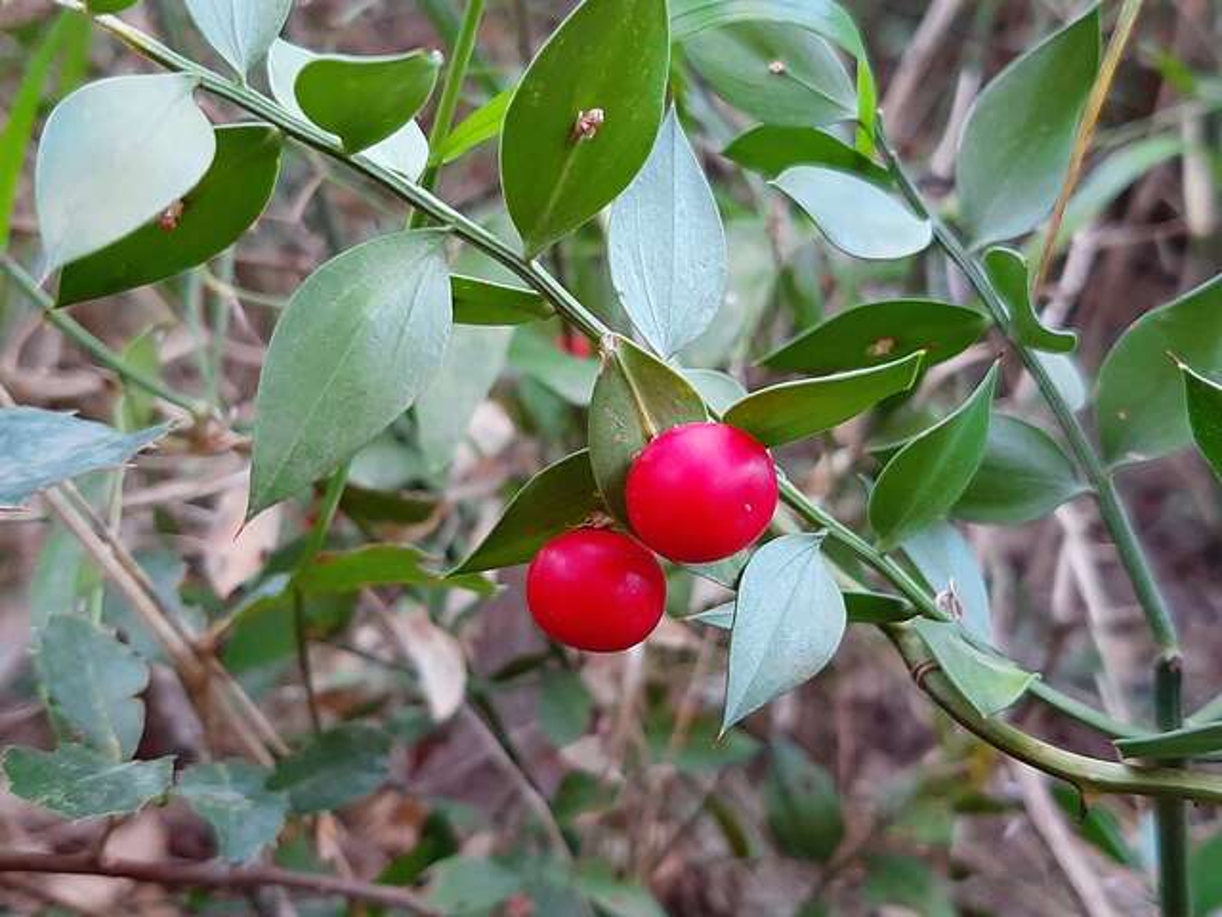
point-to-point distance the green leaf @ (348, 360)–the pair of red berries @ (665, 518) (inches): 1
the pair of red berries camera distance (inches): 6
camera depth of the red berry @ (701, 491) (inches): 5
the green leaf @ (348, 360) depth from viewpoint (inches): 6
